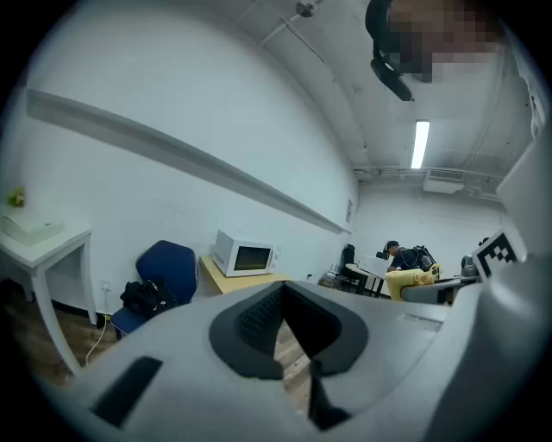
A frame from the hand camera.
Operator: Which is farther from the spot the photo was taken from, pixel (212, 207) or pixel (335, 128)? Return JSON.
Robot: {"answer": "pixel (335, 128)"}
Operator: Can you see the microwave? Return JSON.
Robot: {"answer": true}
